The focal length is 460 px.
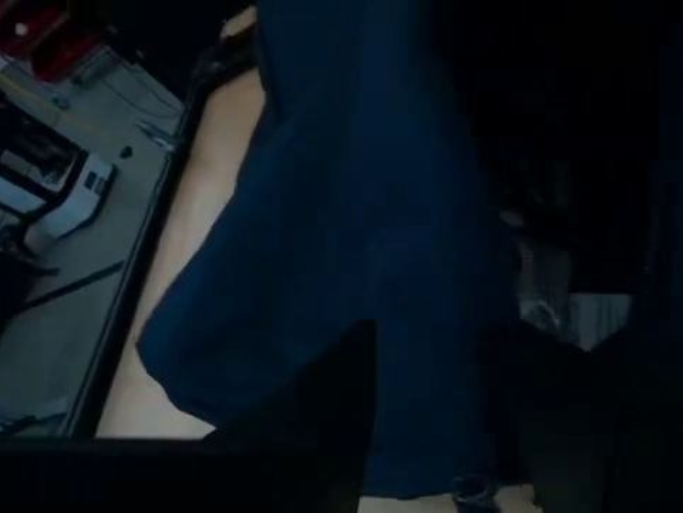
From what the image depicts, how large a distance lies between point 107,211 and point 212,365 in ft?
11.17

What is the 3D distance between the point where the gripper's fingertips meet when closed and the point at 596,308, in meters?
0.14

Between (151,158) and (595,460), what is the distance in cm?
356.3

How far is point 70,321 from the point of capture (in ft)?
9.13

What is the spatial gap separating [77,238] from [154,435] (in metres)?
3.41

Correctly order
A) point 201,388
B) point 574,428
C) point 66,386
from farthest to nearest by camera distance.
point 66,386, point 201,388, point 574,428

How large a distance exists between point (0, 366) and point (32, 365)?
37.9cm

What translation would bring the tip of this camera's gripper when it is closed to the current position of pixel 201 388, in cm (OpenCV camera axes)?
(-9.6, 5.1, 14.7)

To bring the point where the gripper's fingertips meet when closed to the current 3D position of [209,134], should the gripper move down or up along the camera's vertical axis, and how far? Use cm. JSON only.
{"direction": "up", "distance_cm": 17.3}

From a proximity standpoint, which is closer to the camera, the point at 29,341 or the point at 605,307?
the point at 605,307

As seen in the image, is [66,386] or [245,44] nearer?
[245,44]

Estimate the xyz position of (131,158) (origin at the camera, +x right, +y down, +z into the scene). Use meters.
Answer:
(-1.510, -0.708, 3.513)

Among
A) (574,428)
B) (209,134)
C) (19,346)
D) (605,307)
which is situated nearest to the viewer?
(574,428)

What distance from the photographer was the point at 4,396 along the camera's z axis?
9.022ft

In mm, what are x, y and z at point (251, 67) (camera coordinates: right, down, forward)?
(-118, -251, 630)

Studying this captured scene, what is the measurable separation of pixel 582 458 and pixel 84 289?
321.7 centimetres

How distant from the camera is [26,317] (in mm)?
3162

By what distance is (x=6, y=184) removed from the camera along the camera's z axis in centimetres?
310.0

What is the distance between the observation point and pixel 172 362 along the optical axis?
10.02 inches

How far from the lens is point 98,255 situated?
3014 millimetres

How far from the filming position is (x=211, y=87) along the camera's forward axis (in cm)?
66.1

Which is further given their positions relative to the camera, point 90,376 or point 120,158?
point 120,158

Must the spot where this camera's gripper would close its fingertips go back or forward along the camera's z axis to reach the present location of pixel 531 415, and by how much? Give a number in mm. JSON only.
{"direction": "back", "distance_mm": 28}

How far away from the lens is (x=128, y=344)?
1.541 ft

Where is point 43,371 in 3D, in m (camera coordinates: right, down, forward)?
(-1.607, 0.623, 2.655)

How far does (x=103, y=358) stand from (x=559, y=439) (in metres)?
0.47

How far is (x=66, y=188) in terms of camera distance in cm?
328.9
